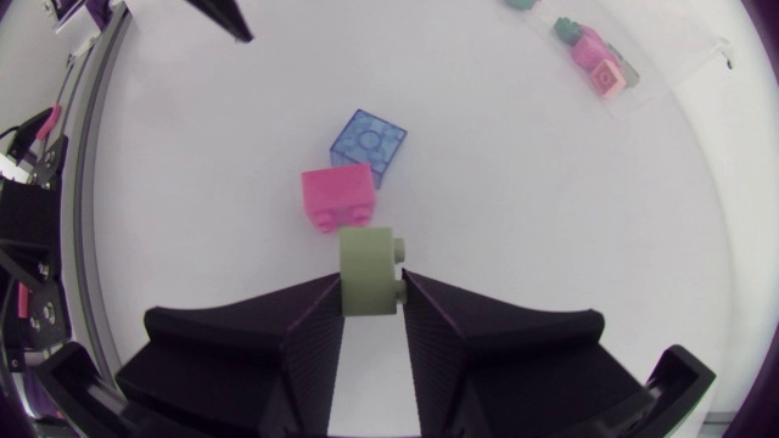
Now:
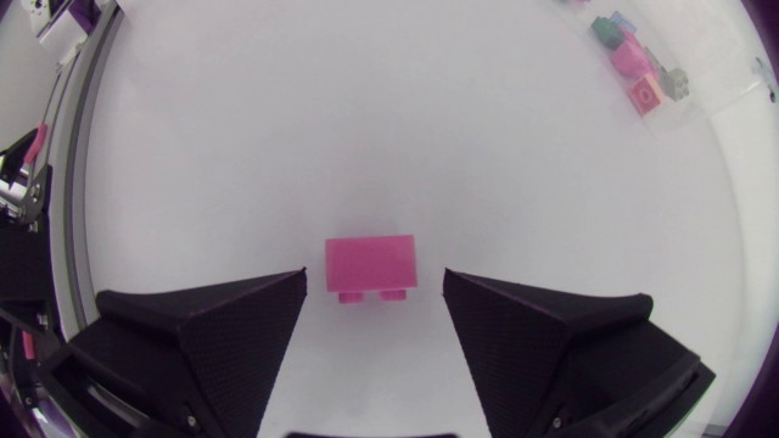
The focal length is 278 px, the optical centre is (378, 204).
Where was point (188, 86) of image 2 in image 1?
[197, 75]
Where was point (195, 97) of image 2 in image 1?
[204, 83]
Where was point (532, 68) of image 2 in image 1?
[490, 60]
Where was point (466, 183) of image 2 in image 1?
[427, 145]
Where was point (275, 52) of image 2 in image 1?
[272, 49]
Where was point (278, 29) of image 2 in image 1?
[275, 31]
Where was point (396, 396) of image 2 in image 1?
[368, 330]
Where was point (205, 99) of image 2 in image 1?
[212, 84]
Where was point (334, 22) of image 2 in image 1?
[321, 25]
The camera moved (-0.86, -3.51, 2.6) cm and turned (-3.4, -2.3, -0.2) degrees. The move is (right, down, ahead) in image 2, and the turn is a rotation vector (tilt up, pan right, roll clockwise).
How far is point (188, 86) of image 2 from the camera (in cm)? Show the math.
Same point in image 1: (197, 75)
Lens distortion: too large to triangulate
Estimated depth ~ 14.6 cm
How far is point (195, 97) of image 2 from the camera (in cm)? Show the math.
Same point in image 1: (204, 83)
Lens distortion: too large to triangulate
Estimated depth ~ 14.4 cm
